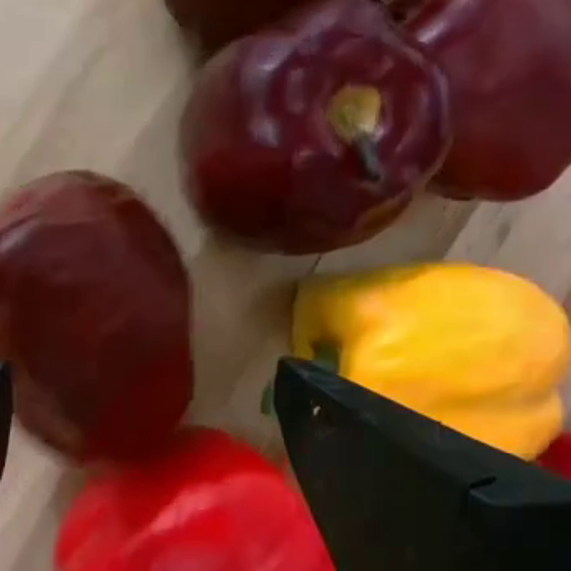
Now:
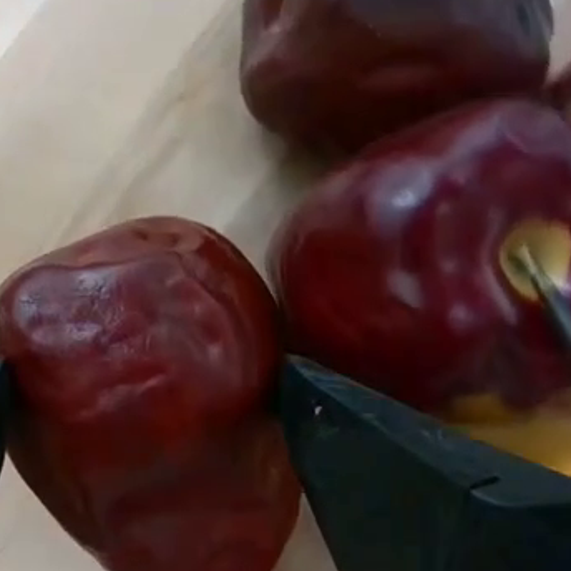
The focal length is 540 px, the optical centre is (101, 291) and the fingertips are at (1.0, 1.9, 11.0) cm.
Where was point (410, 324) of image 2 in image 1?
[268, 160]
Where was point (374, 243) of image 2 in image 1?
[245, 97]
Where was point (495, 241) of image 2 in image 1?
[327, 96]
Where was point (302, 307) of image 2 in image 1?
[198, 156]
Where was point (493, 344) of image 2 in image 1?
[325, 176]
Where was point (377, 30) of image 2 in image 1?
out of view
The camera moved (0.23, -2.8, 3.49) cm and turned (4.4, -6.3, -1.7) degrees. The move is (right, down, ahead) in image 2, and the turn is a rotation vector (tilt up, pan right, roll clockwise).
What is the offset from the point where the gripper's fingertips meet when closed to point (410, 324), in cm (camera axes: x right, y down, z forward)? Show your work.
Match in image 1: (268, 160)
Lens distortion: small
Corrected for the turn = (268, 160) rotated by (-4.4, 6.3, 1.7) degrees = (336, 205)
Disparity in y = 205 − 324 = -119 px
Pixels from centre = 205 − 291 = -86 px
Depth = (focal length × move down − pixels from centre × move ahead) ÷ disparity = (540 × (-2.8) − (-86) × 3.49) ÷ (-119) = (-1512 − (-300.14)) ÷ (-119) = -1211.86 ÷ (-119) = 10.2 cm
Right of the camera = (x − centre x) × depth ÷ focal length = (410 − 101) × 10.2 ÷ 540 = 5.8 cm
Down from the camera = (y − centre y) × depth ÷ focal length = (324 − 291) × 10.2 ÷ 540 = 0.6 cm
Offset = (right, down, depth) − fingertips = (5.8, 0.6, 10.2) − (1.0, 1.9, 11.0) = (4.8, -1.3, -0.8) cm
Would the fingertips close on that exact spot? maybe
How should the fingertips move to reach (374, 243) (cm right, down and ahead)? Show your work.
Match in image 1: (245, 97)
Lens distortion: small
Corrected for the turn = (245, 97) rotated by (-4.4, 6.3, 1.7) degrees = (312, 142)
Disparity in y = 142 − 243 = -101 px
Pixels from centre = 142 − 291 = -149 px
Depth = (focal length × move down − pixels from centre × move ahead) ÷ disparity = (540 × (-2.8) − (-149) × 3.49) ÷ (-101) = (-1512 − (-520.01)) ÷ (-101) = -991.99 ÷ (-101) = 9.8 cm
Right of the camera = (x − centre x) × depth ÷ focal length = (374 − 101) × 9.8 ÷ 540 = 5.0 cm
Down from the camera = (y − centre y) × depth ÷ focal length = (243 − 291) × 9.8 ÷ 540 = -0.9 cm
Offset = (right, down, depth) − fingertips = (5.0, -0.9, 9.8) − (1.0, 1.9, 11.0) = (4.0, -2.8, -1.2) cm
Would the fingertips close on that exact spot? no
